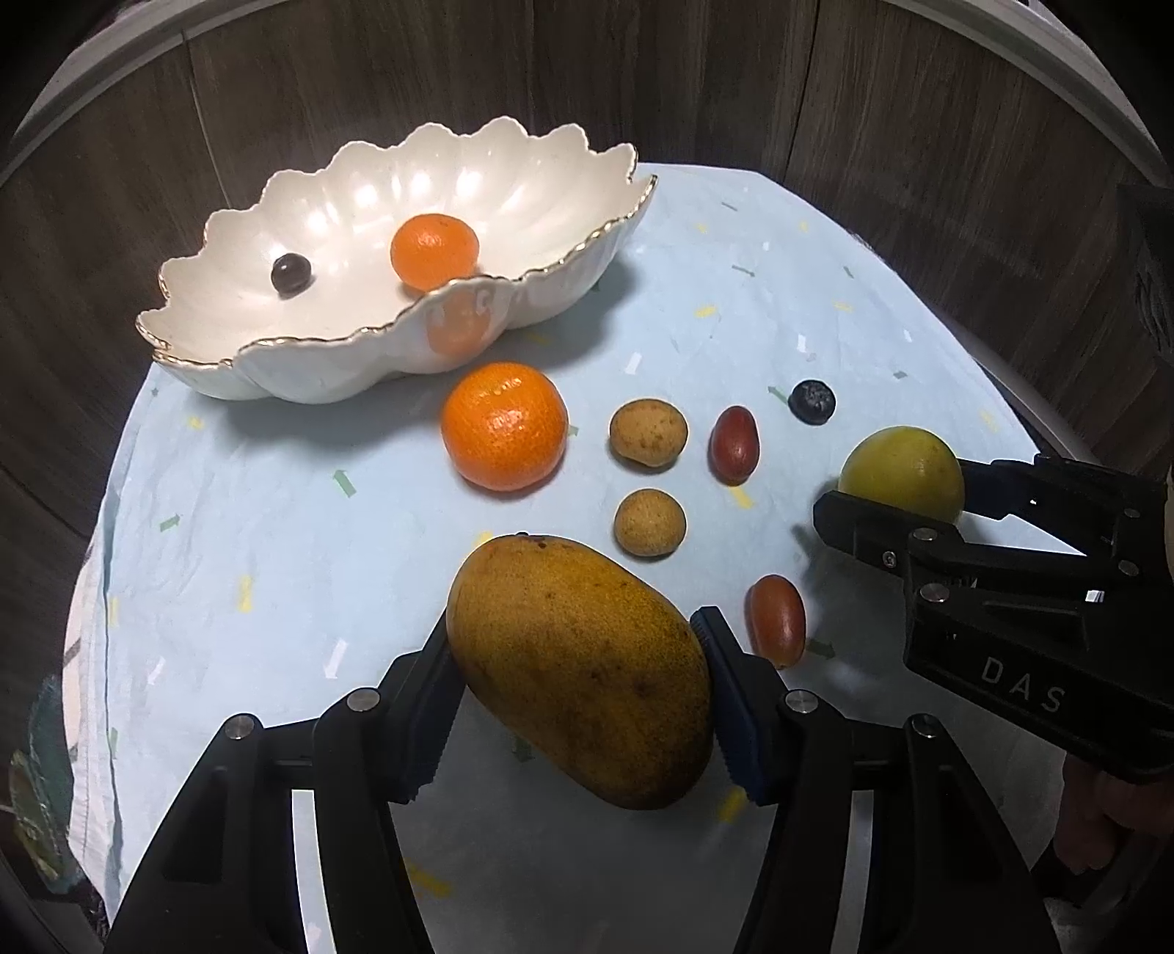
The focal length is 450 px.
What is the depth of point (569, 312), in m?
0.22
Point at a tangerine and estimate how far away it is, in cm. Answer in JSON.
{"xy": [503, 422], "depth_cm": 14.2}
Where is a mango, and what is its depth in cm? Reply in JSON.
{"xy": [572, 650], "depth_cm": 8.8}
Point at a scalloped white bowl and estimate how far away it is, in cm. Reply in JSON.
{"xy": [552, 210], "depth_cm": 24.3}
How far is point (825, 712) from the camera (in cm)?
6.8
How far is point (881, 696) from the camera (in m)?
0.12
